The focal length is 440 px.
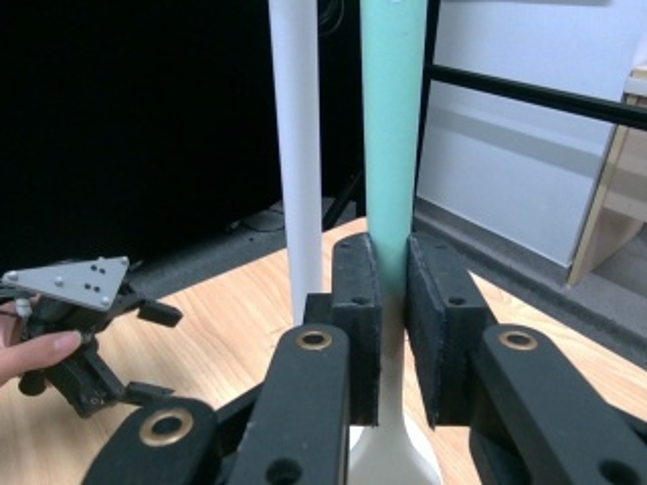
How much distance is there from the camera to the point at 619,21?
1.121m

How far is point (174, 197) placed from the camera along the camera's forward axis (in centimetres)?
162.0

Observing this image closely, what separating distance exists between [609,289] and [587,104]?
817mm

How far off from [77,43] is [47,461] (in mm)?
1183

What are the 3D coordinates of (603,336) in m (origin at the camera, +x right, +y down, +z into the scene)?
(0.881, 0.296, 1.321)

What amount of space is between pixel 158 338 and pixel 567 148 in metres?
1.351

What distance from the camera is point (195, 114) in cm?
152.8

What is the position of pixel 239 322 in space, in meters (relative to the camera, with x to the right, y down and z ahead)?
(-0.103, 0.099, 0.552)

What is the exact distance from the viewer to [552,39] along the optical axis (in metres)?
1.275

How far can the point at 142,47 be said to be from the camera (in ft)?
4.375

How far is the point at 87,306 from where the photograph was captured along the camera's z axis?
34.9 cm

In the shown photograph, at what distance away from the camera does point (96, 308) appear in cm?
35.1

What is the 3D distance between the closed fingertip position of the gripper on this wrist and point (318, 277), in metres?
0.131

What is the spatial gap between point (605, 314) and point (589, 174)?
468 mm

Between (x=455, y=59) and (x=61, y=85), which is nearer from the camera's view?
(x=61, y=85)

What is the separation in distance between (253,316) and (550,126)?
4.137 ft

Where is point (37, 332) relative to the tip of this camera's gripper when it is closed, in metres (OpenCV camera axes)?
(-0.240, 0.065, 0.247)

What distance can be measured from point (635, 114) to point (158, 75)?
4.310 feet

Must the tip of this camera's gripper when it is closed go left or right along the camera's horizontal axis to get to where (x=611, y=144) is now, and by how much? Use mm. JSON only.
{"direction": "right", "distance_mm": 854}

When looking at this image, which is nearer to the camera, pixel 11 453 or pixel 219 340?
pixel 11 453

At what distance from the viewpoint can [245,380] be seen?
47.5 cm

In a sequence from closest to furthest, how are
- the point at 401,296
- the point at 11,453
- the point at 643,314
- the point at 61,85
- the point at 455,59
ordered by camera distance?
the point at 401,296 < the point at 11,453 < the point at 61,85 < the point at 643,314 < the point at 455,59

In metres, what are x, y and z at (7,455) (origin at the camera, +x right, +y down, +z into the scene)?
(-0.285, 0.193, 0.414)

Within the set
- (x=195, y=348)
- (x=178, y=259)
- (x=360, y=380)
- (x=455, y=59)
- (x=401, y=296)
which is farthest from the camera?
(x=178, y=259)

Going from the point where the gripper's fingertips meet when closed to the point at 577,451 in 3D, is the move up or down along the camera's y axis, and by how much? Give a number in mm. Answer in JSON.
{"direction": "down", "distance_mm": 17}

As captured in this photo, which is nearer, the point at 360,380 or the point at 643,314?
the point at 360,380

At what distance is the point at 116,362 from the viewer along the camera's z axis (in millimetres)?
503
